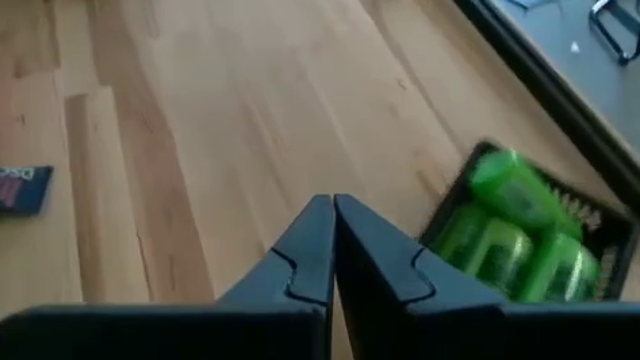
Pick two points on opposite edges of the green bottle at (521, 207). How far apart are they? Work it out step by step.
True span ~ 3.3 cm
Edge pixels: (508, 220), (545, 184)
Span in the image = sqrt((545 - 508)**2 + (220 - 184)**2) = 52 px
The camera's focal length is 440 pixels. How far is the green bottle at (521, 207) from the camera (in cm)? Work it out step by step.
Depth = focal length * true span / span in the image = 440 * 3.3 / 52 = 27.9 cm
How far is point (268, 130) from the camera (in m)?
0.38
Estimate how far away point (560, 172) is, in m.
0.36
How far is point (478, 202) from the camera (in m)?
0.29
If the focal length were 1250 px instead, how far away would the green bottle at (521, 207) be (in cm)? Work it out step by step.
Depth = focal length * true span / span in the image = 1250 * 3.3 / 52 = 79.3 cm
